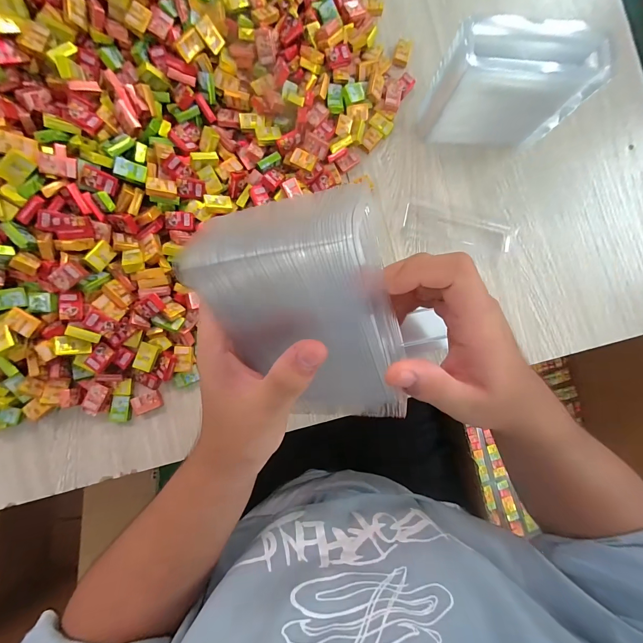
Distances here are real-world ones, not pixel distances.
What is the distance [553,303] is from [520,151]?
187 millimetres

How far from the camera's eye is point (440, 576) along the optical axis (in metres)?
0.232

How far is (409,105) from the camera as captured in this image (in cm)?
37.5

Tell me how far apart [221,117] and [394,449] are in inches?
19.86

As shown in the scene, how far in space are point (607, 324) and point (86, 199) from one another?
1.893ft

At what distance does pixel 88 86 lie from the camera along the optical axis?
0.294 meters

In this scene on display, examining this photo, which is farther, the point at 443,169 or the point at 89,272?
the point at 443,169

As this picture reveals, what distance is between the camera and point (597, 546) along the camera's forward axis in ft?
0.829

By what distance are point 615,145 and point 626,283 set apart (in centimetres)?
18.4

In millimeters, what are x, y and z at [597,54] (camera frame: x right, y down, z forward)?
(253, -244, 287)

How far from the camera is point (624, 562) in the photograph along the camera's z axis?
0.762 ft

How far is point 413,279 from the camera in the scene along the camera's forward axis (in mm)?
170

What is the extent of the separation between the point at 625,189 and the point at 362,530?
52.3 centimetres

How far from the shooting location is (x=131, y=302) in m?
0.298

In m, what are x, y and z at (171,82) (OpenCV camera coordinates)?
(-0.151, -0.241, 0.322)

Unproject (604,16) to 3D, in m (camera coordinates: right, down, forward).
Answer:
(0.364, -0.392, 0.404)

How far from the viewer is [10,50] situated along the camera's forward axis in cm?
27.2

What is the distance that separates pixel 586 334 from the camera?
0.368 metres

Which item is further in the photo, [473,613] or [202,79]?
[202,79]

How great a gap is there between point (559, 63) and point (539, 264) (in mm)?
196

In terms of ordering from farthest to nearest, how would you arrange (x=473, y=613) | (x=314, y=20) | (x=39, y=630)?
(x=314, y=20) → (x=39, y=630) → (x=473, y=613)

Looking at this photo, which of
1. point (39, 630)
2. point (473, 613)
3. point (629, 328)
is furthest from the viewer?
point (629, 328)
